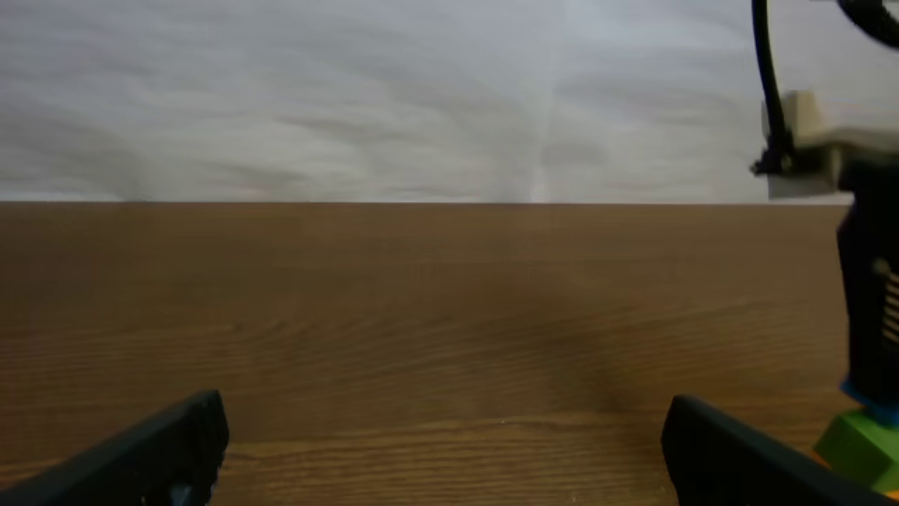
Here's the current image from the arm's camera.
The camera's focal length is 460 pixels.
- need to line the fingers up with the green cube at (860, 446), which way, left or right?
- Right
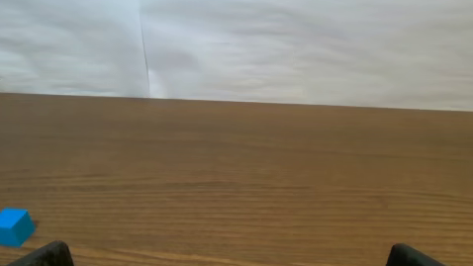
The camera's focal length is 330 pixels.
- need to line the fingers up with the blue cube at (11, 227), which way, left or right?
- Left
